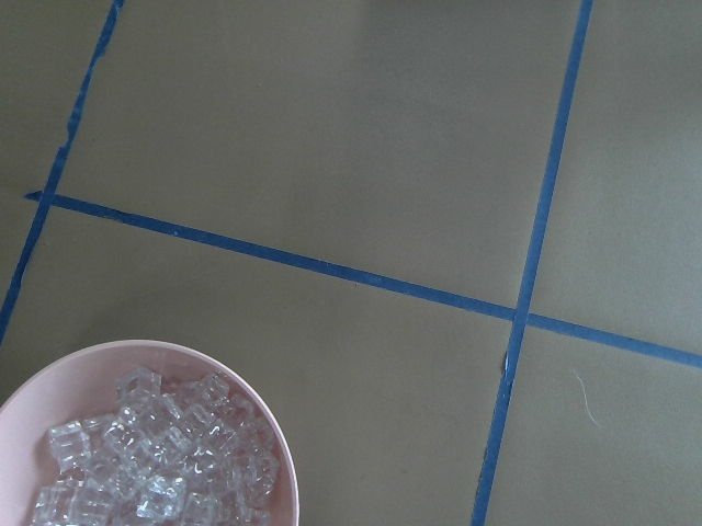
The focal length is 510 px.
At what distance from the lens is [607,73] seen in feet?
1.44

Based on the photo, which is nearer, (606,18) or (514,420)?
(514,420)

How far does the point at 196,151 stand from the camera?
428 mm

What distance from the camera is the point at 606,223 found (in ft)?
1.37

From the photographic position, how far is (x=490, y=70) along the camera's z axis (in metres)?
0.44

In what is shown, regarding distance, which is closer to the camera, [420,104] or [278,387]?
[278,387]

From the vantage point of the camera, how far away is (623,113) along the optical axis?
17.01 inches

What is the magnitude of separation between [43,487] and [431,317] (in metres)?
0.30

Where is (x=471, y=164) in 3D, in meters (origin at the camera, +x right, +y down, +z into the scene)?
(0.100, -0.081, 0.425)

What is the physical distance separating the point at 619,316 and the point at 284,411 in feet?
0.91

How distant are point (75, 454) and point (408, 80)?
38.6 centimetres

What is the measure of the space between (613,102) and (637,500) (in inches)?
12.72

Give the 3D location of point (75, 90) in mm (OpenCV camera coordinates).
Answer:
(-239, -147, 436)

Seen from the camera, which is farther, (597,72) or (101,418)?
(597,72)

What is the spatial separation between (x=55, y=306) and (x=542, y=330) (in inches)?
15.44

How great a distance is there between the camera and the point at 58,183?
424 millimetres

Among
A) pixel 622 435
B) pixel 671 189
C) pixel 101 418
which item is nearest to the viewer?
pixel 101 418

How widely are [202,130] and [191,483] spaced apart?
0.908ft

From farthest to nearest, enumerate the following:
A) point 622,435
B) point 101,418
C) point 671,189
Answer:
1. point 671,189
2. point 622,435
3. point 101,418

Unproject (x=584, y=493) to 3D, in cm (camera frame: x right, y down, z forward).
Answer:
(17.8, 17.8, 38.8)

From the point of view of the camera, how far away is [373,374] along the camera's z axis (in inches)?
15.78

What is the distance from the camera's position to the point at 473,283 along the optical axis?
0.41 metres

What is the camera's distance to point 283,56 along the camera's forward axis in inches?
17.31
